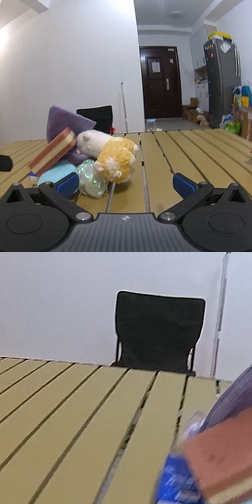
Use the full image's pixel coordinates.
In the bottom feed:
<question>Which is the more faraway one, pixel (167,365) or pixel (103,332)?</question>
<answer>pixel (103,332)</answer>
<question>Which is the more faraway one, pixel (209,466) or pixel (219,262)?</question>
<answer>pixel (219,262)</answer>
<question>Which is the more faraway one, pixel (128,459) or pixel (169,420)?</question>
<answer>pixel (169,420)</answer>
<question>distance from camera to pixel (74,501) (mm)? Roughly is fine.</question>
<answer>292</answer>
